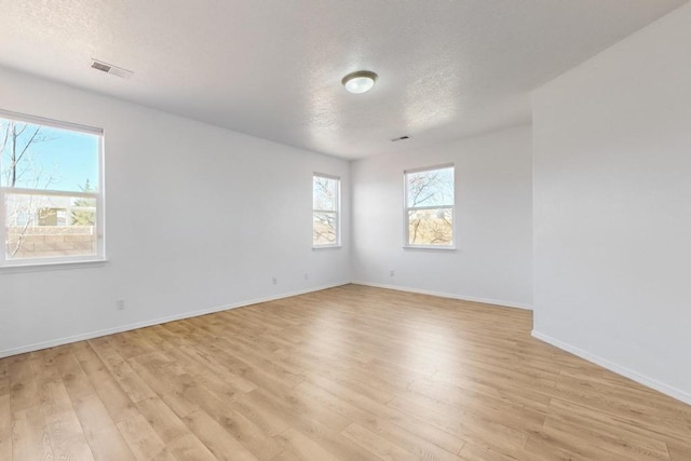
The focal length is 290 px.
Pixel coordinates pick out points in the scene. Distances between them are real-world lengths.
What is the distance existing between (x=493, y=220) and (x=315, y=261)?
3255 mm

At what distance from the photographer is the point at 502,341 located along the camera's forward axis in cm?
306

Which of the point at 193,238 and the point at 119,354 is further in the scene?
the point at 193,238

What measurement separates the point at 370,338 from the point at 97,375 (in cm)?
244

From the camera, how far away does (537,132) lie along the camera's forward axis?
10.4ft

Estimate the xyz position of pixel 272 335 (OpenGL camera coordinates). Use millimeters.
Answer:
(-826, -1186, -3293)

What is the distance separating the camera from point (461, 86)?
3.08 m

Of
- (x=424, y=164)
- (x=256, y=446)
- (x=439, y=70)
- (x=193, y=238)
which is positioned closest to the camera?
(x=256, y=446)

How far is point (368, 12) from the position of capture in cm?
202

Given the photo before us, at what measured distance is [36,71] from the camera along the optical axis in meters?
2.79

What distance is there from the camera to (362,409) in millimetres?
1898

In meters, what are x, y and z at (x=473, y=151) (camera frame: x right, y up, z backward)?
(2.11, 1.30, -4.79)

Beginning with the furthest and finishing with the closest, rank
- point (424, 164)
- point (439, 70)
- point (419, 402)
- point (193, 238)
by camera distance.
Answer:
point (424, 164) → point (193, 238) → point (439, 70) → point (419, 402)

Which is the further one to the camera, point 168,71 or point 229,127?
point 229,127

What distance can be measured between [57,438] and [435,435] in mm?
2152

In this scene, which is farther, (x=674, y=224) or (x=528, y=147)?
(x=528, y=147)

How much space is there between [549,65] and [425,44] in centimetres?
129

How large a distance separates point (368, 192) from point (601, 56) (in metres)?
4.11

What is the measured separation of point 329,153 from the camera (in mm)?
5875

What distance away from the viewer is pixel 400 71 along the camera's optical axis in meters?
2.77

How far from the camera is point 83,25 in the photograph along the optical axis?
214cm

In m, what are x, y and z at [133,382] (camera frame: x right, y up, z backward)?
(-1.65, -1.18, -2.26)

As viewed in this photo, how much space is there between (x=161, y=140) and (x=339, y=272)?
3946mm
